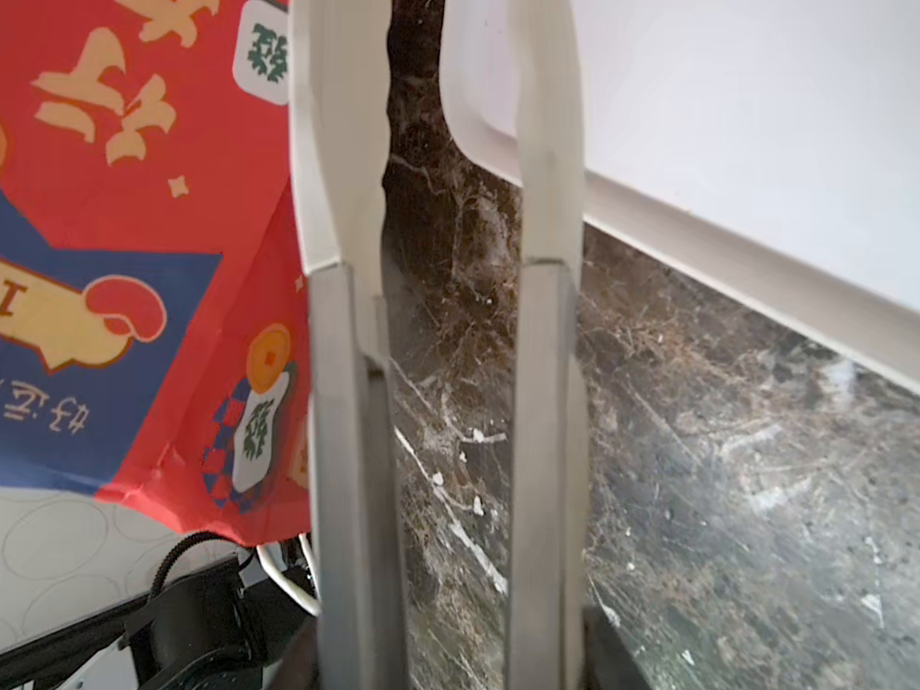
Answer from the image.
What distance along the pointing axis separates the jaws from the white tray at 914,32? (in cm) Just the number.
8.6
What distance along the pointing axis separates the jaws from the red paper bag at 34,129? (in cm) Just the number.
11.6
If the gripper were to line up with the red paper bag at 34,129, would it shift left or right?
left
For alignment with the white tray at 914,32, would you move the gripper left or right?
right
